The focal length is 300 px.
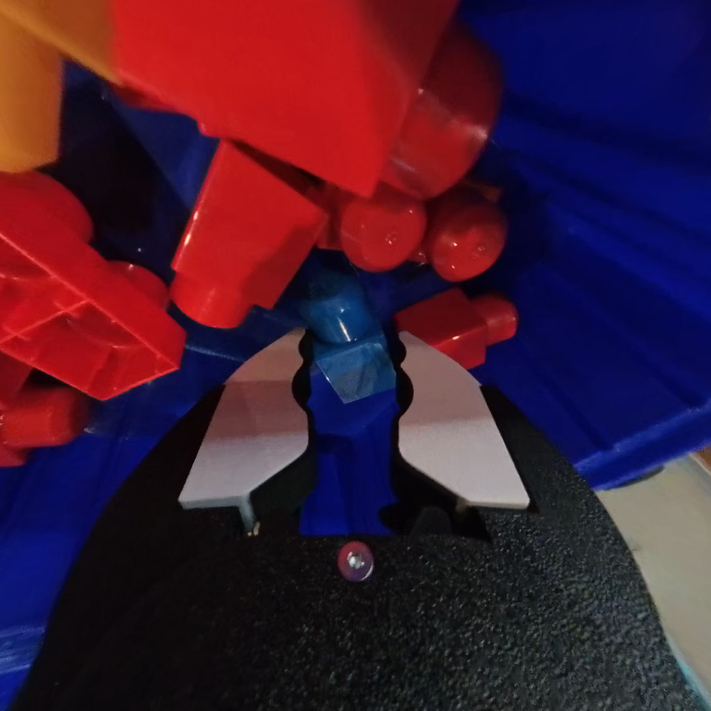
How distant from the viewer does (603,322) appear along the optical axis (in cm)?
13.0

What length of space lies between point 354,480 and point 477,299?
0.17m

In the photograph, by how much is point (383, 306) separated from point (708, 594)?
3.78 metres

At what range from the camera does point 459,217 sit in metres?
0.09

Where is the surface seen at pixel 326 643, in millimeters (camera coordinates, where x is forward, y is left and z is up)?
(40, 4, -39)

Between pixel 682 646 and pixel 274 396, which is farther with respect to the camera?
pixel 682 646

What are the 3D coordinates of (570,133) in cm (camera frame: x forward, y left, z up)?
(6.6, -4.8, 4.9)

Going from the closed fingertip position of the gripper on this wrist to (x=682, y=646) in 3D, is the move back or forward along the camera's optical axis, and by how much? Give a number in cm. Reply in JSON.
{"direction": "forward", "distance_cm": 211.0}

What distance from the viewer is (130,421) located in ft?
0.58

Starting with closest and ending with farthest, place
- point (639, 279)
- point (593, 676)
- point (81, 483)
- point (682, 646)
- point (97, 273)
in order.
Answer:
point (593, 676) → point (97, 273) → point (639, 279) → point (81, 483) → point (682, 646)

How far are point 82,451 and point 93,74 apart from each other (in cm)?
18.3

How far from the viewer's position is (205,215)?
0.250ft

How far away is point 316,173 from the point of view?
51mm

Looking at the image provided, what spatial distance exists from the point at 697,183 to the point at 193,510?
0.11 metres

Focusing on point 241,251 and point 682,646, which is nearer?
point 241,251

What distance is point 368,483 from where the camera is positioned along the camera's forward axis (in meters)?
0.22

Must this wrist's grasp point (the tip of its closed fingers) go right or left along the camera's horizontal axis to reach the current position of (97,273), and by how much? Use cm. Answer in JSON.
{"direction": "left", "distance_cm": 7.2}

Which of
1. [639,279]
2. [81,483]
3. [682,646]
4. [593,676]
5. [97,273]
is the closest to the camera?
[593,676]

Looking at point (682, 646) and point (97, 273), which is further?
point (682, 646)

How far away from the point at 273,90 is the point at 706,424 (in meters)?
0.16

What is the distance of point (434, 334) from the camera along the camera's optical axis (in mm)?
141

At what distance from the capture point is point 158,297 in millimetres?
112

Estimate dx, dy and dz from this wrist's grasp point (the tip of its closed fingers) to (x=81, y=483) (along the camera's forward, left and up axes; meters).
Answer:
(0.020, 0.149, -0.080)

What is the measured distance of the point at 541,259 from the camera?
0.510ft

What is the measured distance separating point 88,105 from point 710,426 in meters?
0.22

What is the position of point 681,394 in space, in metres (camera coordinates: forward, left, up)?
(0.106, -0.116, -0.014)

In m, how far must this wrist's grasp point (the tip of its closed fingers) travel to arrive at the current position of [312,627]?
0.11
